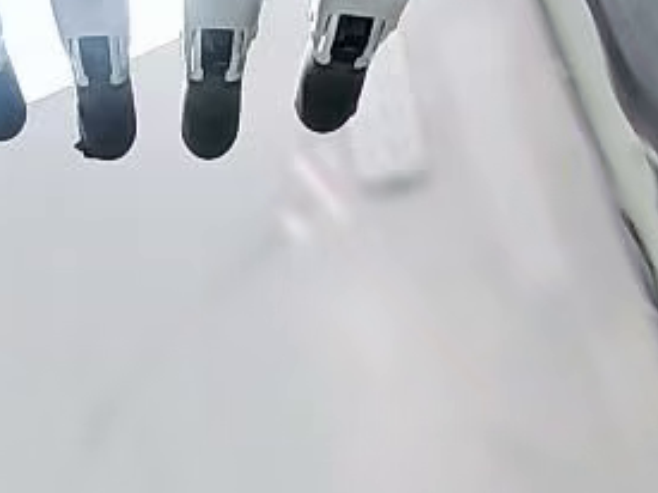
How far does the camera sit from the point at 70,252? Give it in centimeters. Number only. 91.8
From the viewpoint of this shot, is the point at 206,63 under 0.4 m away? yes
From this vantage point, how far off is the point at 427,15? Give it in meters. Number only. 0.896
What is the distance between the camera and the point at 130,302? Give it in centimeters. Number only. 88.5
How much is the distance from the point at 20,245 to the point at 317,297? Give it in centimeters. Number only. 40.6
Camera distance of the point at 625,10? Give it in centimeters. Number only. 53.8
